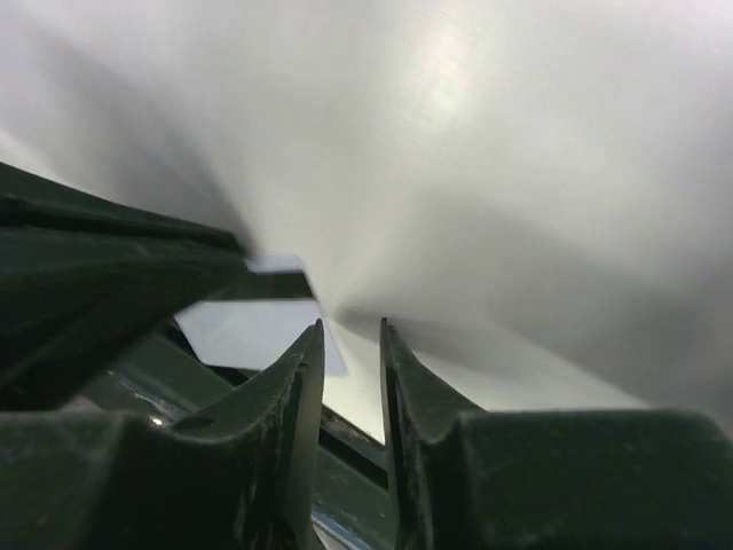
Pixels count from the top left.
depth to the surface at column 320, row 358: 0.139 meters
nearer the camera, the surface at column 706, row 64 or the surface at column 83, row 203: The surface at column 706, row 64
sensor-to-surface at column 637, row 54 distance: 0.083 meters
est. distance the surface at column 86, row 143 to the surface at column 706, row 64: 0.193 meters
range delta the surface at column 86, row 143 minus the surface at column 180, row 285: 0.032 meters
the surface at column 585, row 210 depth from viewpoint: 0.102 meters
